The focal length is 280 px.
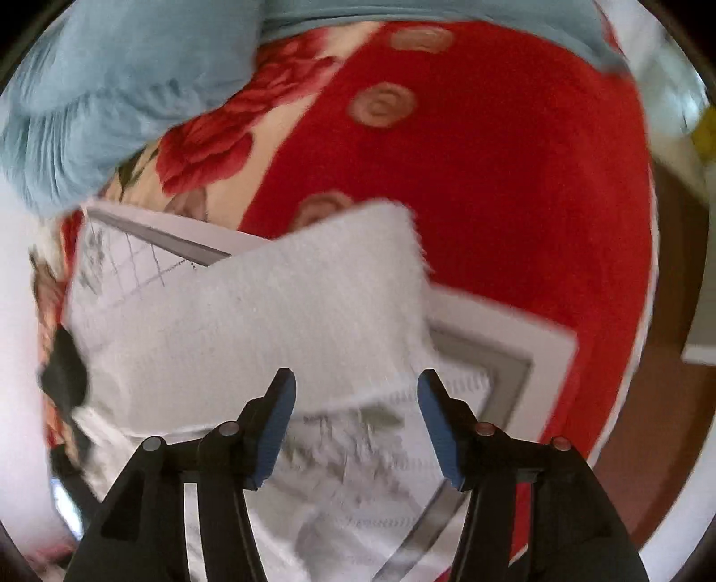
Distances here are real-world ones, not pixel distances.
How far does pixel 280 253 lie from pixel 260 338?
2.25 inches

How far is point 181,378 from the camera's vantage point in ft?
0.605

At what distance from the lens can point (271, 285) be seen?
17.1 centimetres

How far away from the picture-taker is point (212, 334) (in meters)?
0.181

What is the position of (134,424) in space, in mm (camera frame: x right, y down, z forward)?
(-233, 127, 196)

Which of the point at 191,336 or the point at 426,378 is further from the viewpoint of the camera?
the point at 191,336

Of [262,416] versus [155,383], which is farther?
[155,383]

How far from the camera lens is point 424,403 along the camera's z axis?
0.101 meters

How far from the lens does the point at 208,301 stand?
18.2cm

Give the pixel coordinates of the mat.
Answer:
(505, 353)

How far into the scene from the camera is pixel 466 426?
75 millimetres

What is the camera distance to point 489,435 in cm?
7.0

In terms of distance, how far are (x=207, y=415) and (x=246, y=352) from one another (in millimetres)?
65

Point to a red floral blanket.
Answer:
[492,178]

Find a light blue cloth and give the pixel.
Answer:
(112, 80)

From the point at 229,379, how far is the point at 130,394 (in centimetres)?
15.5

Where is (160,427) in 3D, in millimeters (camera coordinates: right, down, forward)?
(-178, 114, 185)

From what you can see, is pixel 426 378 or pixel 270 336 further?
pixel 270 336

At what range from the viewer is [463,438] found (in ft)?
0.230
